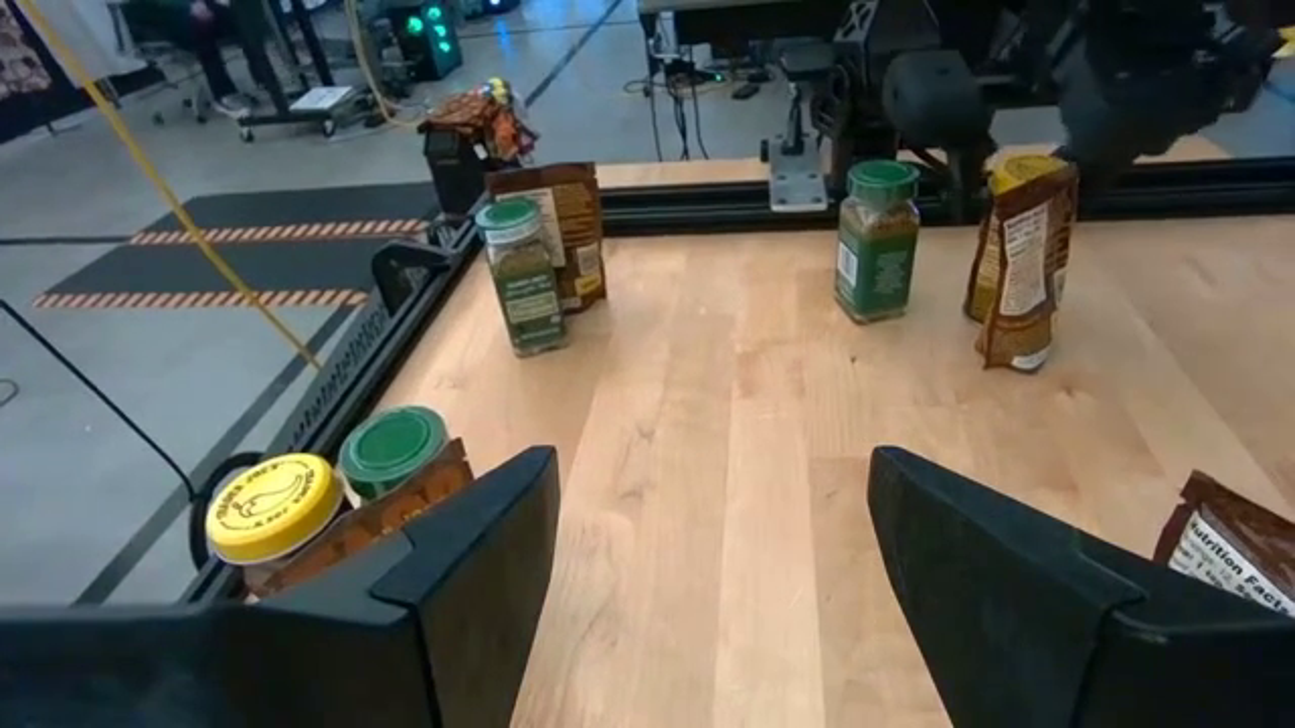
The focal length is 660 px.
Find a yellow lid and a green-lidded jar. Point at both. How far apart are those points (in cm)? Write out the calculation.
Yellow lid: pixel (272, 508), depth ≈ 25.1 cm
Green-lidded jar: pixel (879, 225), depth ≈ 43.1 cm
Difference in the image plane ≈ 33.1 cm
Depth difference = 43.1 - 25.1 = 18.0 cm
Total distance = √(difference in the image plane² + depth difference²) = √(33.1² + 18.0²) = 37.7 cm
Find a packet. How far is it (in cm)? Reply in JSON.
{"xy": [559, 185], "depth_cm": 47.0}
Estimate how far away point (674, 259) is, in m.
0.58
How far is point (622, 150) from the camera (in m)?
2.98
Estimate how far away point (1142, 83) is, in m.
0.30
